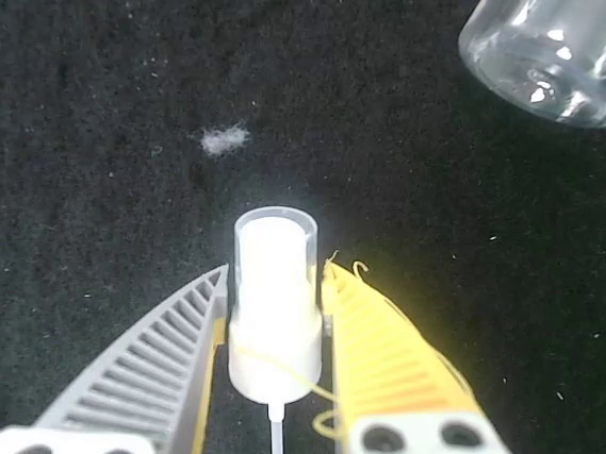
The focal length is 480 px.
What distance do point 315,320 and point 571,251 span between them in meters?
0.081

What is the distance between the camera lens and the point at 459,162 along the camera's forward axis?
14.1cm

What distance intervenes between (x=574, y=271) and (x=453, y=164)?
0.049m

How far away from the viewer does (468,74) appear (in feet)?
0.451

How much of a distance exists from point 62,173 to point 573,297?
153 millimetres

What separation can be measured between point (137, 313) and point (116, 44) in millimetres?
76

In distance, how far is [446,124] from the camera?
140mm

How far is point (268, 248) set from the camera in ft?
0.373

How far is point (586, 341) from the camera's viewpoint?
0.150 m

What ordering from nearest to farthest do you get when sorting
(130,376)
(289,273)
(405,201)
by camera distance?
1. (130,376)
2. (289,273)
3. (405,201)

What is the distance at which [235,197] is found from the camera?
0.139 metres

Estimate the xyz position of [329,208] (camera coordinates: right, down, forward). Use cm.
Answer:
(0.8, -0.5, 14.1)

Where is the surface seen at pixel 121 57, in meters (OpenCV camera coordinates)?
(-0.050, -0.047, 0.132)

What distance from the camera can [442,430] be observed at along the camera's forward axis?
0.079 metres

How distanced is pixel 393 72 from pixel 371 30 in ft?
0.044

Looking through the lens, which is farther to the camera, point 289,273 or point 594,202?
point 594,202

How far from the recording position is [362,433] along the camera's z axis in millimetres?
78

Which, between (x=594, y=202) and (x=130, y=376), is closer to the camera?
(x=130, y=376)

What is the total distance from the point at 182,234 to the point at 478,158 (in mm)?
88

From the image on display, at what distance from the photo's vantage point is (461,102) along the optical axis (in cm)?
13.9

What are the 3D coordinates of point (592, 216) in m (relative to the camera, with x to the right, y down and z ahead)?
(0.085, -0.003, 0.145)

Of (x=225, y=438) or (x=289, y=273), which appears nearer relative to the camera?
(x=289, y=273)

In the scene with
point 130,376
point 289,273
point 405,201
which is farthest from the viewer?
point 405,201
